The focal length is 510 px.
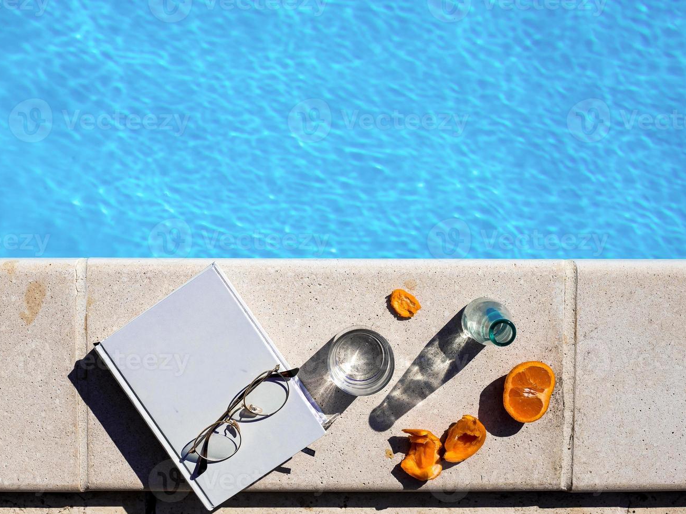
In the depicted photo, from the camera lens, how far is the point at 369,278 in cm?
261

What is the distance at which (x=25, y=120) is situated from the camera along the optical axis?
147 inches

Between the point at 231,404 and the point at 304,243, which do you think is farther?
the point at 304,243

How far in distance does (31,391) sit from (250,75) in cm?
254

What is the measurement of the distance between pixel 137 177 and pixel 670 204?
3.99 metres

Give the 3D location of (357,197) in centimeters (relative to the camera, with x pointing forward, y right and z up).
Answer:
(380, 11, 44)

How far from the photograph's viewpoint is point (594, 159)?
12.7 ft

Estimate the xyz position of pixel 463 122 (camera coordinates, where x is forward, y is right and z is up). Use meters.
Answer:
(3.87, 0.91, 1.02)

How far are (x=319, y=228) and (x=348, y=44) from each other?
1.41m

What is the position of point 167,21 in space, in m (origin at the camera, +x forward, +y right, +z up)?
(3.80, -1.30, 1.74)

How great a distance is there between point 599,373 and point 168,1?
12.4 ft

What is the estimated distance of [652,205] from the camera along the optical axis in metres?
3.86

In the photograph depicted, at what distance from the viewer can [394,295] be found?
102 inches

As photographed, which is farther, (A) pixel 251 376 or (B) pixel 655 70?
(B) pixel 655 70

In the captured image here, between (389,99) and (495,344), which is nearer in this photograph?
(495,344)

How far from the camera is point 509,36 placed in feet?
12.8

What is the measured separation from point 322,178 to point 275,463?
6.95 feet

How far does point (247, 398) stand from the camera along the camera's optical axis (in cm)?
233

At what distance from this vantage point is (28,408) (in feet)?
8.49

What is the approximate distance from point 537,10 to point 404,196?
1.76m

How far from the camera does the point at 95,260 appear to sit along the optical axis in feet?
8.59
